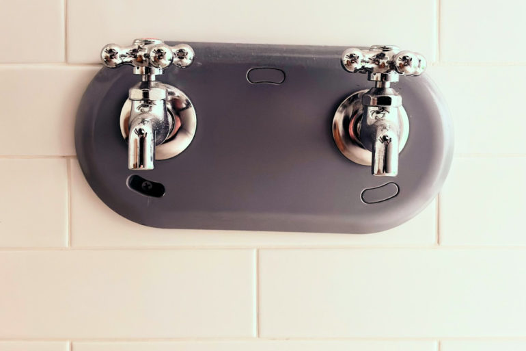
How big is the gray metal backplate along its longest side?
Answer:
Probably 12.4 inches.
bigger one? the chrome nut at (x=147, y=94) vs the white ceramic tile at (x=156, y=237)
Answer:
Going with the white ceramic tile.
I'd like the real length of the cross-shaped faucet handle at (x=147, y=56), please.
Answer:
I'd put the cross-shaped faucet handle at (x=147, y=56) at 2.7 inches.
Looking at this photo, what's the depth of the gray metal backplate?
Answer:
About 26.2 inches from the camera.
